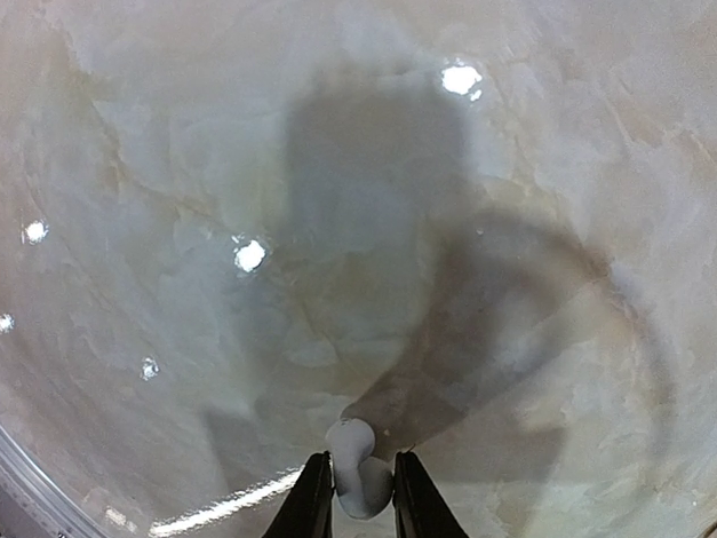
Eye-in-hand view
(1) What's the z-distance of the surface at column 459, row 22 from the camera?
Solution: About 2.5 inches.
(2) In this image, is the surface at column 69, row 111 over 7 inches away from the camera?
Solution: No.
(3) How far into the scene is the surface at column 493, row 333, counting from the camera?
Solution: About 3.3 inches.
(4) Range to the surface at column 108, row 235?
Solution: About 3.6 inches.
